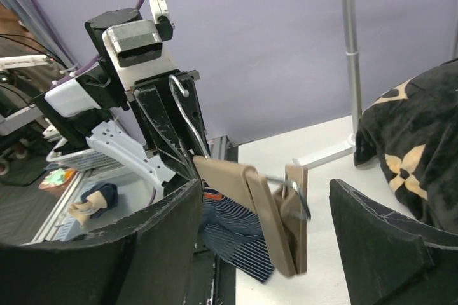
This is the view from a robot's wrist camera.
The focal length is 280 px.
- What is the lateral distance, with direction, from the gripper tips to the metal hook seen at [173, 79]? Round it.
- left: 10 cm
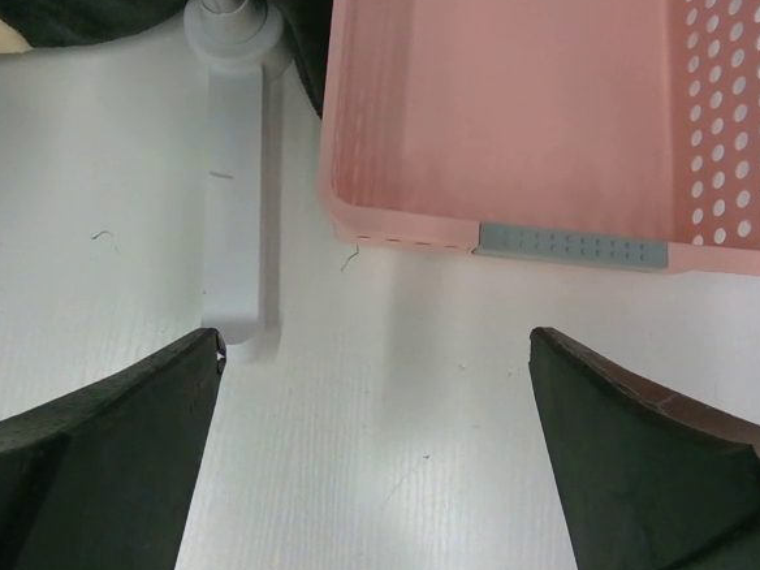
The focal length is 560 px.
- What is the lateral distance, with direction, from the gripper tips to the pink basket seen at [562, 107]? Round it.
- right: 11 cm
